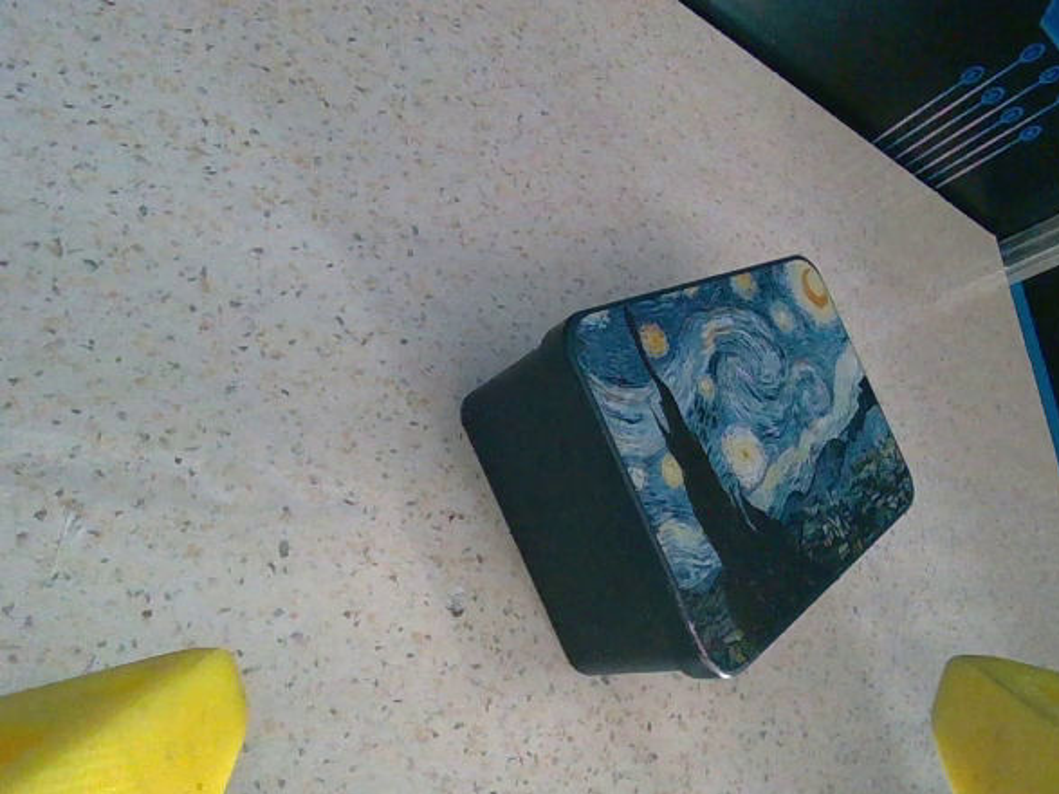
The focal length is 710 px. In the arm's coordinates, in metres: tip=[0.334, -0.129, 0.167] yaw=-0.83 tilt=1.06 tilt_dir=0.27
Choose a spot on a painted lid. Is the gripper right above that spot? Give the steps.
Painted lid: at (731, 392)
Spot straight below the gripper: (260, 713)
Error right in the picture ~ 0.128 m
Error up in the picture ~ 0.116 m
Picture right, in the arm's axes = (cos(yaw), sin(yaw)) = (cos(-0.83), sin(-0.83)) = (0.675, -0.738)
Picture up, in the arm's axes = (-sin(yaw), cos(yaw)) = (0.738, 0.675)
Move = error right * picture right + error up * picture up = 0.128 * (0.675, -0.738) + 0.116 * (0.738, 0.675) = (0.172, -0.016) m
Goal = tip + move = (0.334, -0.129) + (0.172, -0.016) = (0.506, -0.145) m
Distance to move = sqrt(0.172**2 + (-0.016)**2) = 0.173 m
Lined up (within 0.02 m)? 0.173 >= 0.02, so no
